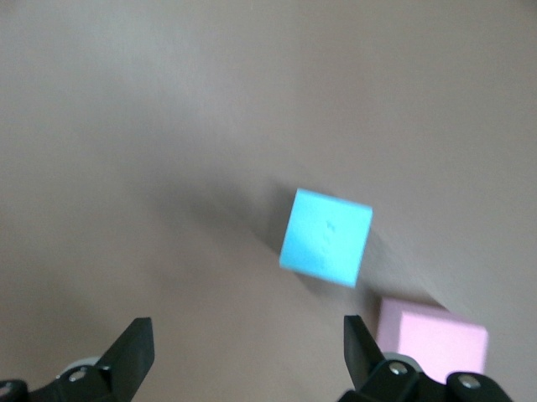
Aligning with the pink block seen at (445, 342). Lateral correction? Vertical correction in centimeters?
Translate 13.6 cm to the right and 4.8 cm down.

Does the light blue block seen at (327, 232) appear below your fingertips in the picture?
No.

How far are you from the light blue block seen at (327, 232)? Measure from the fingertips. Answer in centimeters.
Approximately 10.1 cm.

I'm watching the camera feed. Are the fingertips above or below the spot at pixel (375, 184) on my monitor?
In the frame, the fingertips are below the spot at pixel (375, 184).

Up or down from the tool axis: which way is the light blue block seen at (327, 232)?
In the tool frame, the vertical direction toward the light blue block seen at (327, 232) is up.

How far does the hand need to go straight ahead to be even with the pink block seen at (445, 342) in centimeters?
The pink block seen at (445, 342): 5.9 cm.

